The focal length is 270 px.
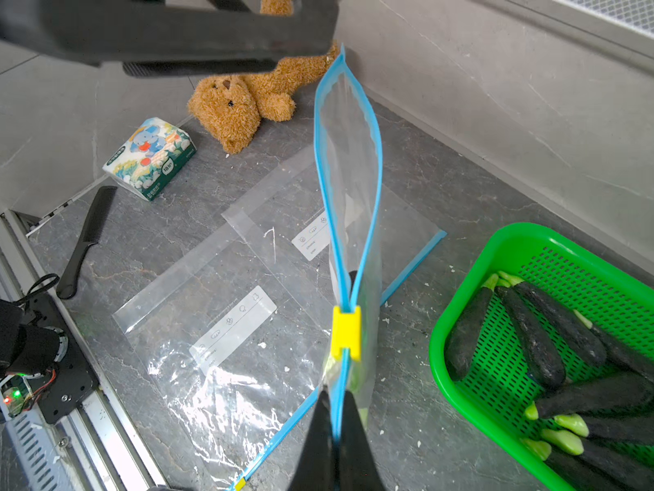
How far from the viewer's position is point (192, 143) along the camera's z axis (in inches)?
22.92

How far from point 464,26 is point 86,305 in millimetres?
759

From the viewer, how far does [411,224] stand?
0.495 meters

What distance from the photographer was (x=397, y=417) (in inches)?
14.83

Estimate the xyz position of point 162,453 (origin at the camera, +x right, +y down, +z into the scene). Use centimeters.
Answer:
(-22.3, 26.4, 38.3)

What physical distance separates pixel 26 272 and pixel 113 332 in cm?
21.2

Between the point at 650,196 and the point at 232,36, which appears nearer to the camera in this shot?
the point at 232,36

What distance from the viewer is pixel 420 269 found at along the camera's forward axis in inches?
18.11

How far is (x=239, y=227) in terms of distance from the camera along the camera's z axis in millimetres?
516

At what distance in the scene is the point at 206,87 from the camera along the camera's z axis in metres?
0.541

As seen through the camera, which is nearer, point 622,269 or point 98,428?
point 98,428

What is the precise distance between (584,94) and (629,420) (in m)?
0.409

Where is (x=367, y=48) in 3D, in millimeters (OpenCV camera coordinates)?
(91, -407, 606)

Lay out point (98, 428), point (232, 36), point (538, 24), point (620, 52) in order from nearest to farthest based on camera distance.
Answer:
point (232, 36), point (620, 52), point (538, 24), point (98, 428)

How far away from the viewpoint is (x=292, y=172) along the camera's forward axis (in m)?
0.558

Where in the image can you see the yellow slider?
(346,332)

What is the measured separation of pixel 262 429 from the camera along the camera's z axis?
0.385 metres

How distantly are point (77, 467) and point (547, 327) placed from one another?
68.8 cm
